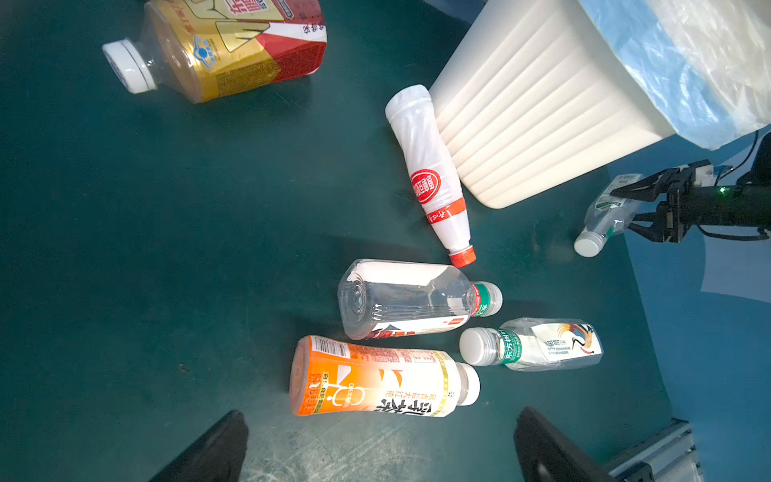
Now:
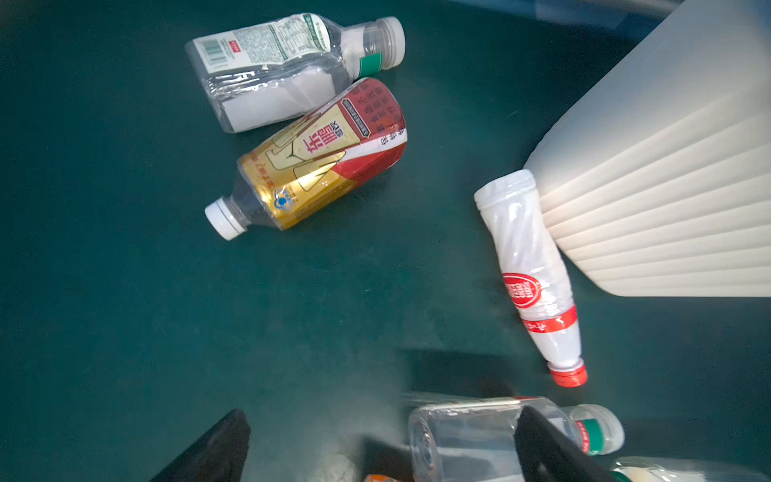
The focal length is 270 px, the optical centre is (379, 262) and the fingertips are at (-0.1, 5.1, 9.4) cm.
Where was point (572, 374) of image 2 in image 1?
[464, 255]
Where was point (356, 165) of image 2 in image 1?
[279, 44]
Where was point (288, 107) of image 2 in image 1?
out of view
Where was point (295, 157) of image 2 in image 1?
[217, 12]
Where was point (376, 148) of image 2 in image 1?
[299, 34]
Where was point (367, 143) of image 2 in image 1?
[290, 25]
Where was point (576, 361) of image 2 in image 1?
[467, 245]
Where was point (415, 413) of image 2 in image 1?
[344, 277]
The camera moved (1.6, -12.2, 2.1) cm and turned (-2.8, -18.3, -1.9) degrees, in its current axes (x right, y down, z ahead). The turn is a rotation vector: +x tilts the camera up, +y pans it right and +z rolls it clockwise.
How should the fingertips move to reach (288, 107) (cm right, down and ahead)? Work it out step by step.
In image 1: out of view, so can't triangulate
Depth by eye ≈ 26.2 cm
Right of the camera ≈ -8.9 cm
Down from the camera ≈ -14.1 cm
From the fingertips = (right, down, depth) - fingertips = (-8.9, -14.1, 26.2) - (-0.1, 5.1, 9.4) = (-8.8, -19.2, 16.8) cm
Between the fingers? no
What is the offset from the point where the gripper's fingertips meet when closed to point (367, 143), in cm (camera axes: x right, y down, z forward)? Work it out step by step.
In image 1: (290, 25)
Lens distortion: small, but non-square pixels can throw off triangulation
Depth by eye ≈ 22.7 cm
Right of the camera ≈ -1.0 cm
Down from the camera ≈ -9.4 cm
From the fingertips = (right, down, depth) - fingertips = (-1.0, -9.4, 22.7) - (-0.1, 5.1, 9.4) = (-0.9, -14.5, 13.3) cm
Between the fingers? no
